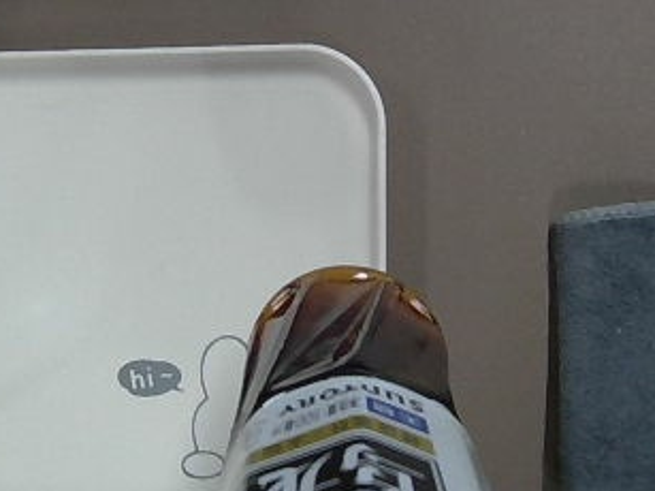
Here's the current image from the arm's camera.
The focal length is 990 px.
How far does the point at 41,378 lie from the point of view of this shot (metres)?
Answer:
0.434
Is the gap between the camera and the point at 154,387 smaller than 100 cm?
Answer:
Yes.
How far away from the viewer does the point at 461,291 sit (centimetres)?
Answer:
41.8
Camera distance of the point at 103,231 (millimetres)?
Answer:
430
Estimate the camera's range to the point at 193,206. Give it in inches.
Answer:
16.8
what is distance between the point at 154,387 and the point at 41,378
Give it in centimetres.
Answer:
5.2
